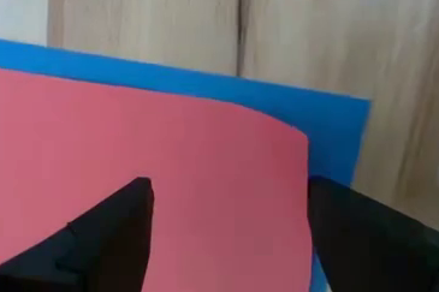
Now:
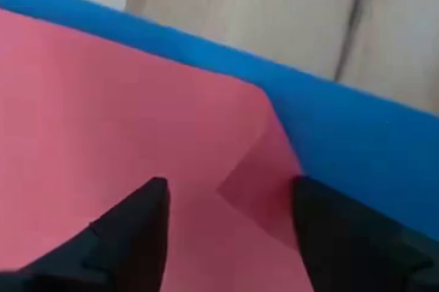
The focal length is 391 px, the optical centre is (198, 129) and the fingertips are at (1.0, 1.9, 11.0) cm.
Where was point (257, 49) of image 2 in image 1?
[170, 62]
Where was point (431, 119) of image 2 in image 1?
[318, 95]
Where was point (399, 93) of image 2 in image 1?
[290, 78]
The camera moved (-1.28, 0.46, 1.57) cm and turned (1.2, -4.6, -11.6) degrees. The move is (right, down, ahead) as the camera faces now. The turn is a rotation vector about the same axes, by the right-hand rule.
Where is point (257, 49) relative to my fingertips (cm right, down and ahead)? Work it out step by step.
In image 1: (170, 62)
Lens distortion: small
With the camera's turn undone = (170, 62) rotated by (-1.2, 4.6, 11.6) degrees = (214, 69)
Disparity in x = 214 − 257 = -43 px
Pixels from centre = 214 − 198 = 16 px
Depth = (focal length × move right − pixels from centre × move ahead) / disparity = (391 × (-1.28) − 16 × 1.57) / (-43) = (-500.48 − 25.12) / (-43) = -525.6 / (-43) = 12.2 cm
Right of the camera = (x − centre x) × depth / focal length = (257 − 198) × 12.2 / 391 = 1.8 cm
Down from the camera = (y − centre y) × depth / focal length = (49 − 129) × 12.2 / 391 = -2.5 cm
Offset = (right, down, depth) − fingertips = (1.8, -2.5, 12.2) − (1.0, 1.9, 11.0) = (0.8, -4.4, 1.2) cm
Between the fingers? no
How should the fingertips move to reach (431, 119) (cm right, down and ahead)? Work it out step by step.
In image 1: (318, 95)
Lens distortion: small
With the camera's turn undone = (318, 95) rotated by (-1.2, 4.6, 11.6) degrees = (357, 131)
Disparity in x = 357 − 431 = -74 px
Pixels from centre = 357 − 198 = 159 px
Depth = (focal length × move right − pixels from centre × move ahead) / disparity = (391 × (-1.28) − 159 × 1.57) / (-74) = (-500.48 − 249.63) / (-74) = -750.11 / (-74) = 10.1 cm
Right of the camera = (x − centre x) × depth / focal length = (431 − 198) × 10.1 / 391 = 6.0 cm
Down from the camera = (y − centre y) × depth / focal length = (119 − 129) × 10.1 / 391 = -0.3 cm
Offset = (right, down, depth) − fingertips = (6.0, -0.3, 10.1) − (1.0, 1.9, 11.0) = (5.0, -2.2, -0.9) cm
Between the fingers? no
